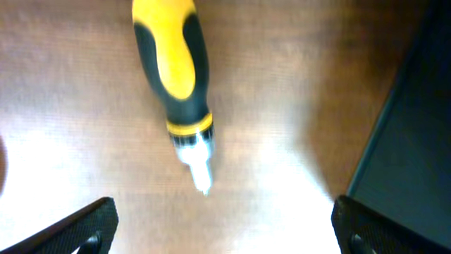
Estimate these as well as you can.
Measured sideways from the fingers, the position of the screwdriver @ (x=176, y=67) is two centimetres to the left.
